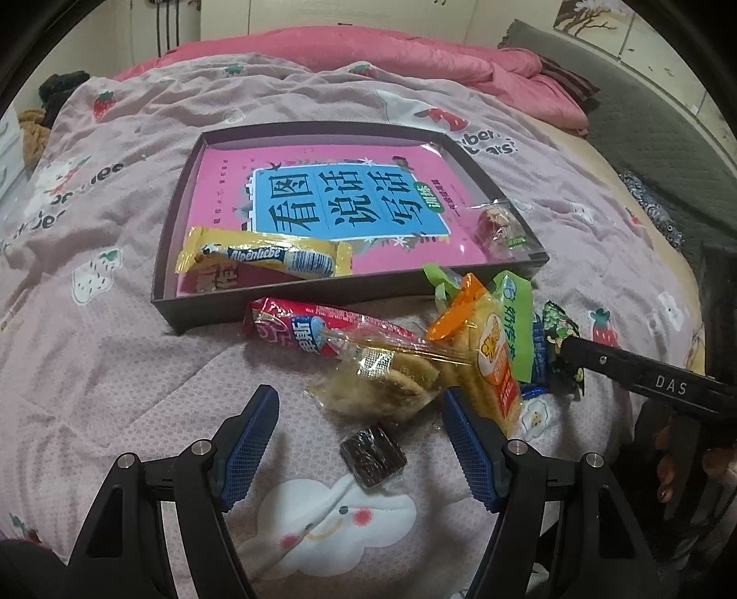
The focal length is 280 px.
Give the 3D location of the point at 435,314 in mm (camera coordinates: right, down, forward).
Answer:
(50, -1, 192)

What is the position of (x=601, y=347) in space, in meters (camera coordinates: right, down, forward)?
(0.171, 0.023, 0.150)

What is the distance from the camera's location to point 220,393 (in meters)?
0.14

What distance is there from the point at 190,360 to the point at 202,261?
0.199ft

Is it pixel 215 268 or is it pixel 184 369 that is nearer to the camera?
pixel 184 369

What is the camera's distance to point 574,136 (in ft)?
2.82

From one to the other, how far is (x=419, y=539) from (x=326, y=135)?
37.8 centimetres

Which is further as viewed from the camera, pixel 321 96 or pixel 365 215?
pixel 321 96

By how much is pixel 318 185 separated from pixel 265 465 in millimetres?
230

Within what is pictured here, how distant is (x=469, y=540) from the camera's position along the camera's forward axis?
123 mm

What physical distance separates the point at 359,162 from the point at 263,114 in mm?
176

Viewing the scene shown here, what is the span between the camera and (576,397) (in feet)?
0.57

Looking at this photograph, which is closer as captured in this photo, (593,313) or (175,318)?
(175,318)

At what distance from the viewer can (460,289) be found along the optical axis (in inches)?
5.67

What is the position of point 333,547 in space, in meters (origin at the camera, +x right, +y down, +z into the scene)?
(-0.016, 0.122, 0.112)

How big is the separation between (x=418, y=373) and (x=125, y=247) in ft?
0.80

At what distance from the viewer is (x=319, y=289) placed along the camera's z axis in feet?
0.51

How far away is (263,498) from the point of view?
0.12 m

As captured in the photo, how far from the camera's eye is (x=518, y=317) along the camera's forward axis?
6.80 inches

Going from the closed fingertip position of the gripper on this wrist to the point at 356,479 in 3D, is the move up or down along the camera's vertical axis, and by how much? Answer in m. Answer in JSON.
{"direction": "down", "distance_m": 0.053}

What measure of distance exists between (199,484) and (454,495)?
137 mm

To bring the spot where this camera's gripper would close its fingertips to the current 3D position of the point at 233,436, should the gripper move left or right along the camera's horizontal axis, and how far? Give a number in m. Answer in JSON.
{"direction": "left", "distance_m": 0.042}

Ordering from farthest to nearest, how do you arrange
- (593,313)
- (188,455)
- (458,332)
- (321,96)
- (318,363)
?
(321,96), (593,313), (318,363), (458,332), (188,455)

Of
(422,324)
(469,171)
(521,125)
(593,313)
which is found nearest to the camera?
(422,324)

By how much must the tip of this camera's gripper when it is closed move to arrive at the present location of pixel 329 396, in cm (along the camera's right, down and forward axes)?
(-1.7, 0.7, 0.9)

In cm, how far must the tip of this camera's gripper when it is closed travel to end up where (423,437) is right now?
5.3

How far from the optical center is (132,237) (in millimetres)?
176
